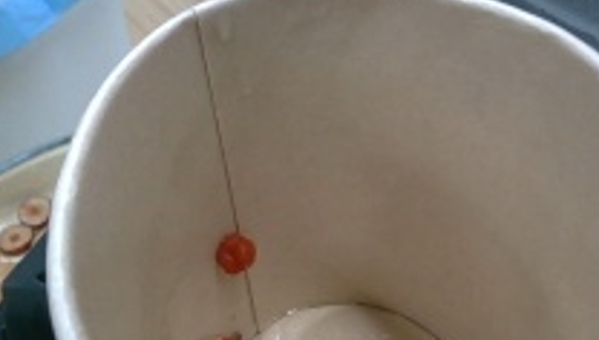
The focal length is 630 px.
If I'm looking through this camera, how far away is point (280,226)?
About 14.4 centimetres
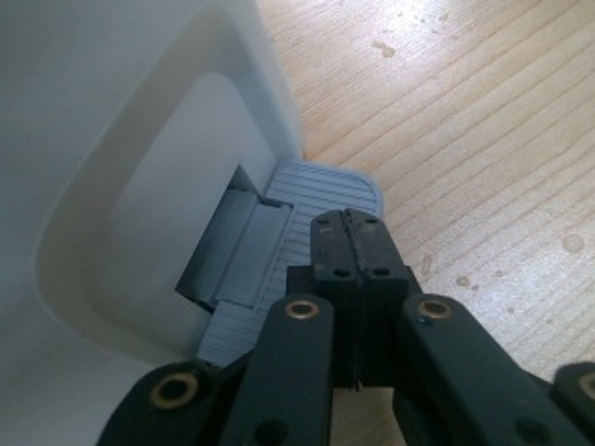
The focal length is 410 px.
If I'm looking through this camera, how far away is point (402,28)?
About 17.8 centimetres
